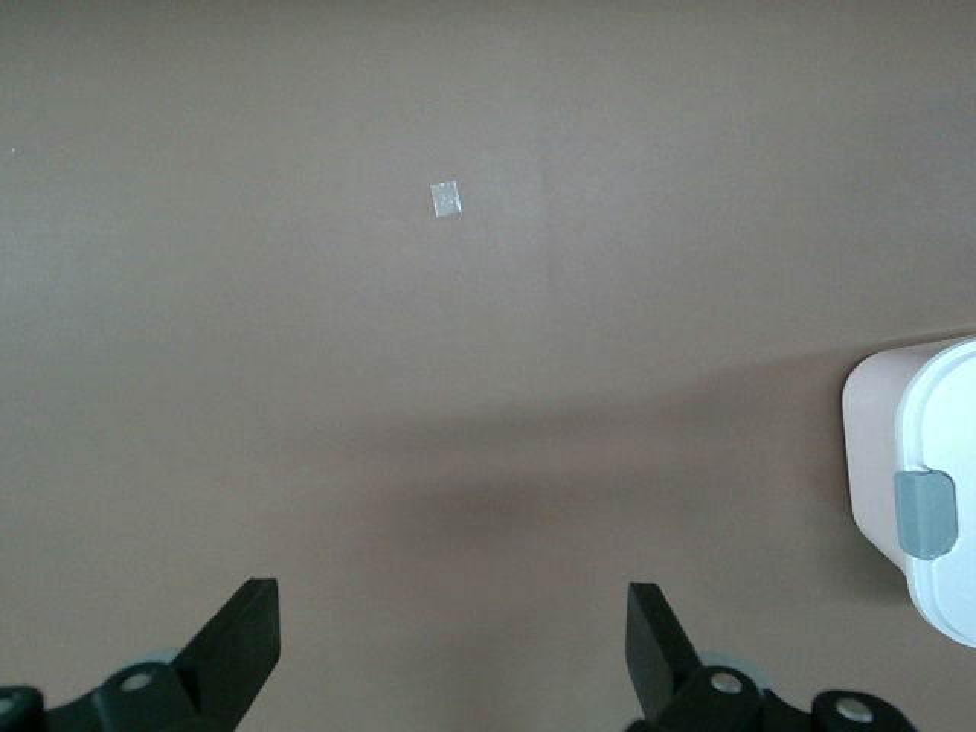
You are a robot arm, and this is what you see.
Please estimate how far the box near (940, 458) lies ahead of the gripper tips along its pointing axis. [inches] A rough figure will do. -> Roughly 10 inches ahead of the tips.
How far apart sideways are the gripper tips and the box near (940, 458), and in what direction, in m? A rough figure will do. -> My estimate is 0.33 metres right.
